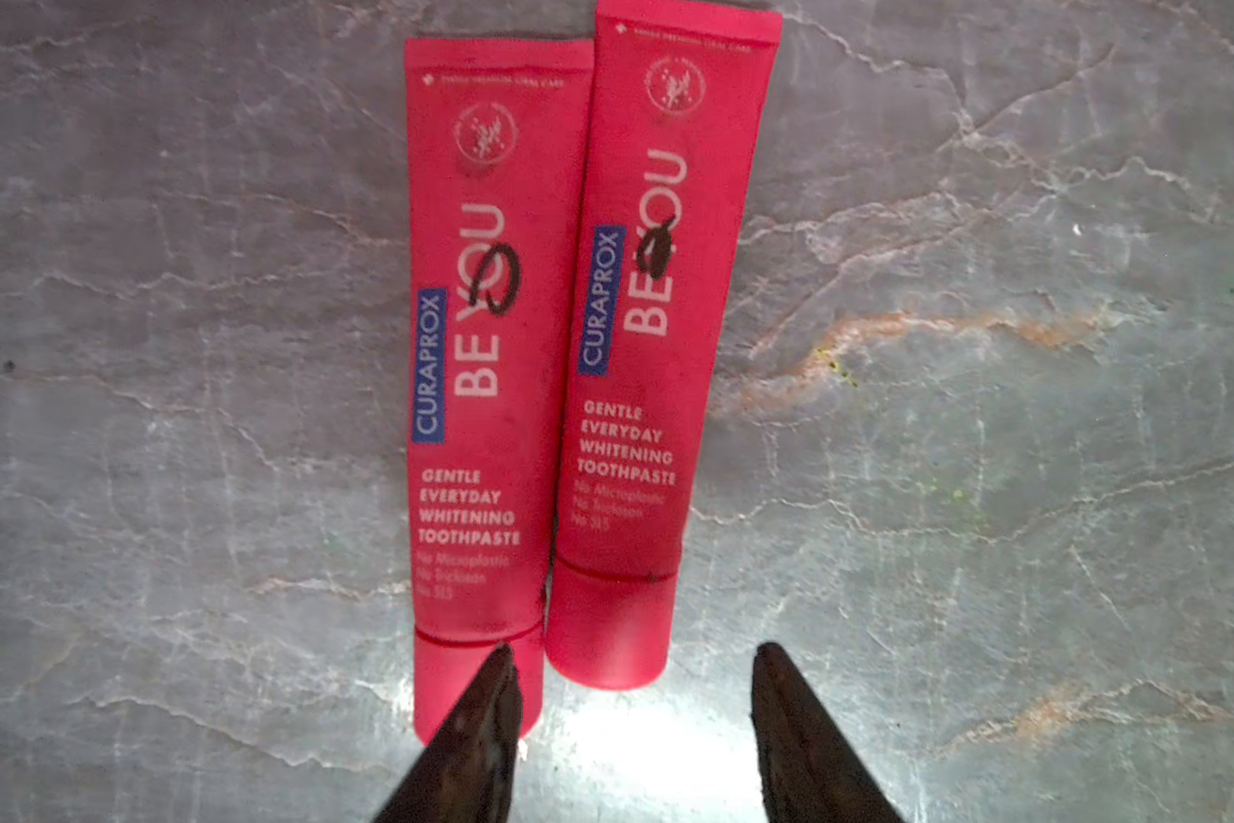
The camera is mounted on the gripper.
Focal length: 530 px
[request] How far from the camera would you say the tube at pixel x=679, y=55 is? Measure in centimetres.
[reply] 12.9
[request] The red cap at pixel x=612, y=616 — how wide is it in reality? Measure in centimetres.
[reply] 2.6
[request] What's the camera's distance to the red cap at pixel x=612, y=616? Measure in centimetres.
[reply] 11.2
